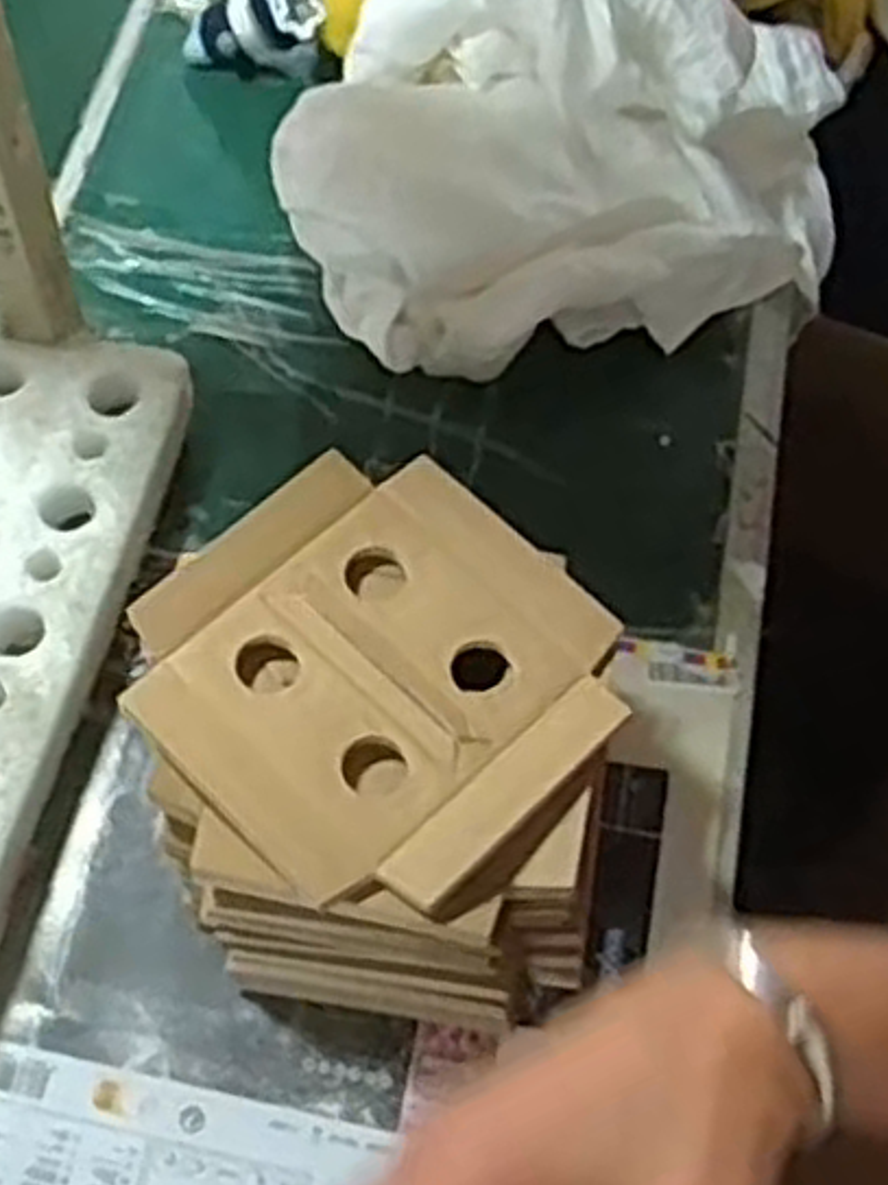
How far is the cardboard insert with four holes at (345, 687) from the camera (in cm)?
55.5
